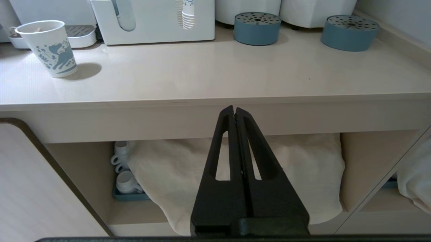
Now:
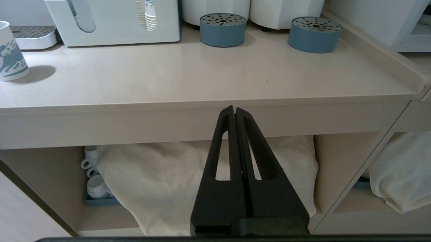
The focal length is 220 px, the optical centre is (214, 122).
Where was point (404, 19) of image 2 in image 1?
out of view
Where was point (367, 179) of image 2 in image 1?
[394, 179]
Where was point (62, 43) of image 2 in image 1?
[101, 42]
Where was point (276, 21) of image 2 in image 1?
[308, 20]
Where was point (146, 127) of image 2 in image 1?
[192, 123]
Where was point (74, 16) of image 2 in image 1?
[117, 15]
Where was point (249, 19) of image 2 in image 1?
[281, 18]
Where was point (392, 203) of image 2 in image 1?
[420, 203]
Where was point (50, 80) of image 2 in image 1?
[96, 77]
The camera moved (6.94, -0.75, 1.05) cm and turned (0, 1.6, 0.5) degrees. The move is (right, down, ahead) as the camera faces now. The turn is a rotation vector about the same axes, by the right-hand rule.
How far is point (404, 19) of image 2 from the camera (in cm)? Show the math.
Same point in image 1: out of view, so can't triangulate
Depth ≈ 44.6 cm
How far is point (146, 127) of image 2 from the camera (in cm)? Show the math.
Same point in image 1: (192, 123)
Lens distortion: small
Without the rotation = (192, 123) rotated by (0, -1.6, -0.5) degrees = (186, 123)
Disparity in x = 186 − 146 = 40 px
Pixels from centre = 186 − 214 = -28 px
Depth = (focal length × move right − pixels from centre × move ahead) / disparity = (220 × 6.94 − (-28) × 1.05) / 40 = (1526.8 − (-29.4)) / 40 = 1556.2 / 40 = 38.9 cm
